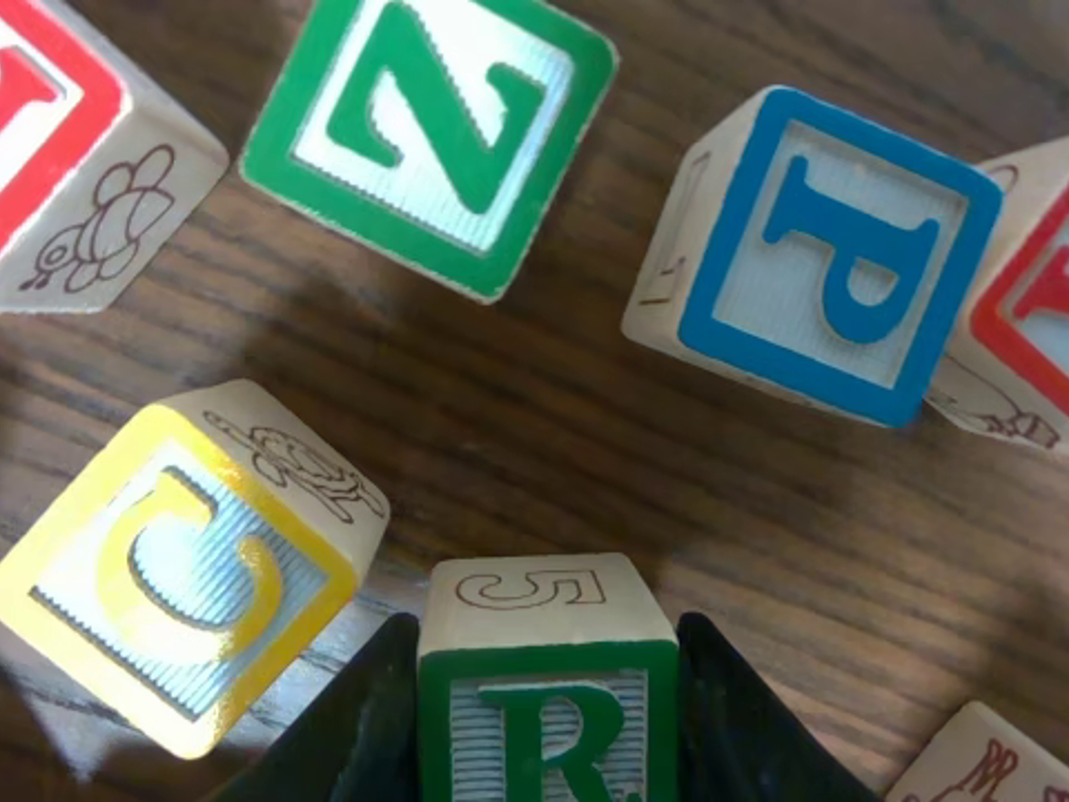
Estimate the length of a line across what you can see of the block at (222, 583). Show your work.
Real size ≈ 2.9 cm
Edges: (90, 465), (299, 652)
Size in pixels = √((299 - 90)² + (652 - 465)²) = 280 px
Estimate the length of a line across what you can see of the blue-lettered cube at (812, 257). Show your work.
Real size ≈ 3.1 cm
Edges: (760, 386), (868, 120)
Size in pixels = √((868 - 760)² + (386 - 120)²) = 287 px
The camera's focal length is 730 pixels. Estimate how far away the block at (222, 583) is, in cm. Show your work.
Distance from the camera = focal length · real size / size in pixels = 730 · 2.9 / 280 = 7.6 cm
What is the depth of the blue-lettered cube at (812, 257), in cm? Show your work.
Distance from the camera = focal length · real size / size in pixels = 730 · 3.1 / 287 = 7.9 cm
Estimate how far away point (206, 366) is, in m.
0.104
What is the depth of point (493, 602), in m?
0.088
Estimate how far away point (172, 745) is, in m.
0.079
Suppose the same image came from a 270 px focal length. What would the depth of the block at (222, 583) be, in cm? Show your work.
Distance from the camera = focal length · real size / size in pixels = 270 · 2.9 / 280 = 2.8 cm
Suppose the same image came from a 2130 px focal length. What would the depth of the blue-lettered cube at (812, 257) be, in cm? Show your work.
Distance from the camera = focal length · real size / size in pixels = 2130 · 3.1 / 287 = 23.0 cm
